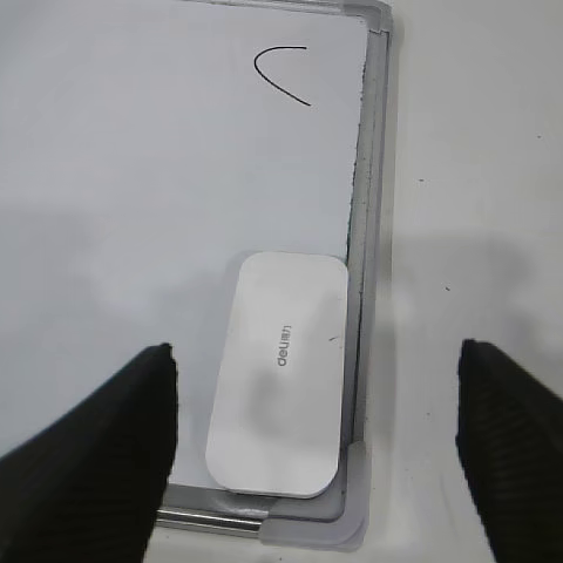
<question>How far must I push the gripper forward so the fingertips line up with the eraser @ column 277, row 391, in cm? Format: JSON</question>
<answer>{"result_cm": 12.3}</answer>
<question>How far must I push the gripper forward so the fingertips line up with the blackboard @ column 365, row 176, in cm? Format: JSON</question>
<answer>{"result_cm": 29.3}</answer>
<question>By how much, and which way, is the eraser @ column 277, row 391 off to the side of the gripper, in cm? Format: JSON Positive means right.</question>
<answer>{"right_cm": -1.6}</answer>
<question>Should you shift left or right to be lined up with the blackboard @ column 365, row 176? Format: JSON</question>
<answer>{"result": "right"}</answer>
